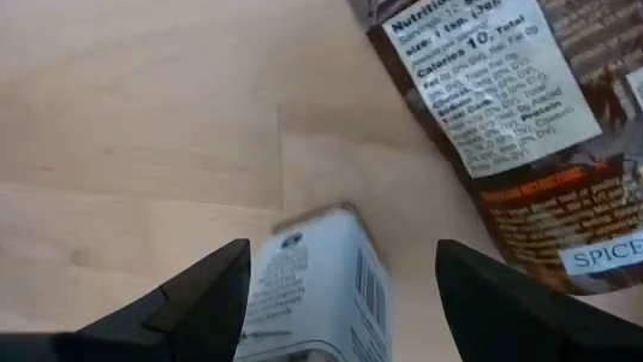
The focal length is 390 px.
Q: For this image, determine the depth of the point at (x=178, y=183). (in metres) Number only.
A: 0.166
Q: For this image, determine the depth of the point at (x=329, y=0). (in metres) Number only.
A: 0.125
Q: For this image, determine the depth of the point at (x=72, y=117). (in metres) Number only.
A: 0.159
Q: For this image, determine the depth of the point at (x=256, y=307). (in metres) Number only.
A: 0.120
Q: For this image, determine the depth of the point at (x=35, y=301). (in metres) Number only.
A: 0.218
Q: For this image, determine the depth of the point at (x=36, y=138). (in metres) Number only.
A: 0.167
